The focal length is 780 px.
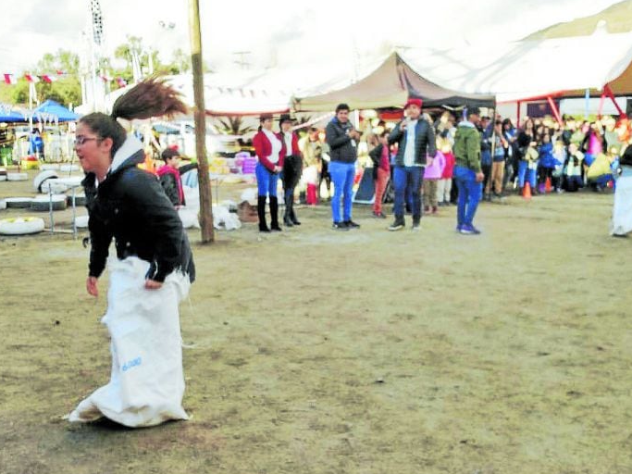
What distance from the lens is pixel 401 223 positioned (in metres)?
11.4

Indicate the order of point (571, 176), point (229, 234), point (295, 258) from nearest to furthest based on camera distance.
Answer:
point (295, 258), point (229, 234), point (571, 176)

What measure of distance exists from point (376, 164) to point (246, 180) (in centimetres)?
959

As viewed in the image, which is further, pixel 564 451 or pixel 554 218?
pixel 554 218

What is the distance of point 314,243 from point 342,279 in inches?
101

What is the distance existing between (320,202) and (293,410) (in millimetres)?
12144

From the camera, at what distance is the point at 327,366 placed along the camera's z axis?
194 inches

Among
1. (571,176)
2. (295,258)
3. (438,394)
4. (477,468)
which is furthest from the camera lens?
(571,176)

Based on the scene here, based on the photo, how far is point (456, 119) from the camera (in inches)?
650

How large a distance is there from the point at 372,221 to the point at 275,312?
6454mm

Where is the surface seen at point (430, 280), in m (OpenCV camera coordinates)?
(1.12, 0.43, 7.61)

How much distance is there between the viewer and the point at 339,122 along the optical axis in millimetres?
11692

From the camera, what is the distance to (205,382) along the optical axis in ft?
15.2

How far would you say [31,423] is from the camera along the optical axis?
3.99m

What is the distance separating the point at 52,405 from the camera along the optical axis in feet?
13.9

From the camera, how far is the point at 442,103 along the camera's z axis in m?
15.5

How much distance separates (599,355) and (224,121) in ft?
95.6

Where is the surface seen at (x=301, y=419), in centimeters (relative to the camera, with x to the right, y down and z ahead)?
(-8, 94, 401)

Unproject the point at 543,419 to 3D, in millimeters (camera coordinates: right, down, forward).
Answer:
(1157, 929, 3978)

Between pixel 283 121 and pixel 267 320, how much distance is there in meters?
6.23

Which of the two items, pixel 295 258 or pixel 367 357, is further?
pixel 295 258

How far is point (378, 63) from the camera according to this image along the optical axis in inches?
758

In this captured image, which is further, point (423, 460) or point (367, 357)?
point (367, 357)
